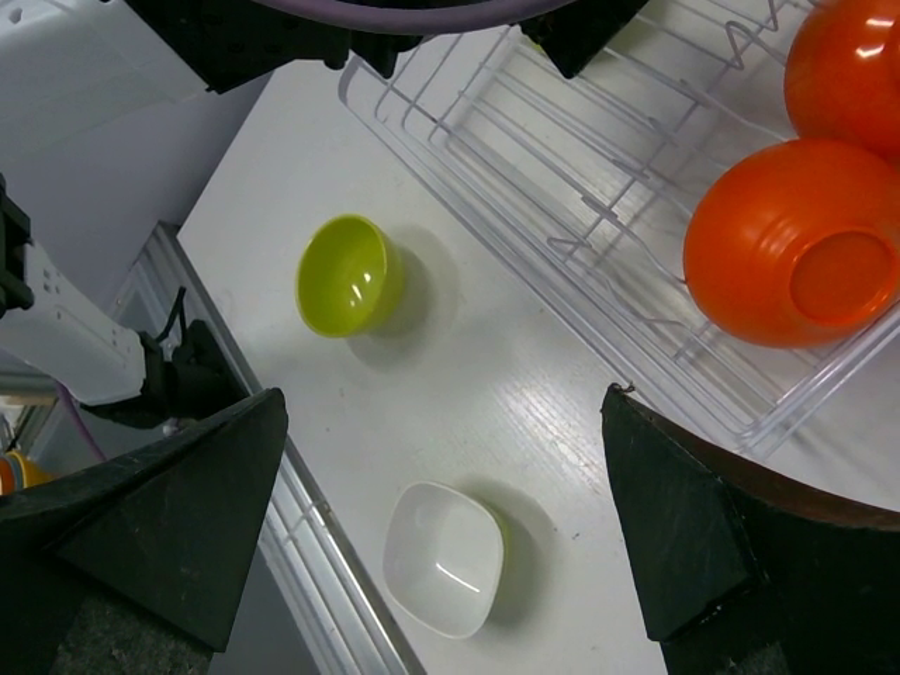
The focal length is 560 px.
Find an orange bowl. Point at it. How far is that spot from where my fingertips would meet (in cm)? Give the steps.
Where the fingertips would meet: pixel (441, 403), depth ≈ 14.9 cm
Orange bowl: pixel (792, 245), depth ≈ 25.1 cm
Forward = object depth - fingertip depth = 25.1 - 14.9 = 10.2 cm
Right of the fingertips ≈ 15.7 cm
Down from the fingertips ≈ -5.9 cm
Straight-line distance = sqrt(forward^2 + right^2 + down^2) = sqrt(10.2^2 + 15.7^2 + (-5.9)^2) = 19.6 cm
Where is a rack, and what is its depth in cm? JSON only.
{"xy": [580, 176], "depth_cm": 44.1}
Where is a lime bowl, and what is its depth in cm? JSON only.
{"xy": [352, 266], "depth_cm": 53.6}
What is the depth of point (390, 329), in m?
0.527
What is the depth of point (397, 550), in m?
0.448
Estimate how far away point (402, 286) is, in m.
0.497
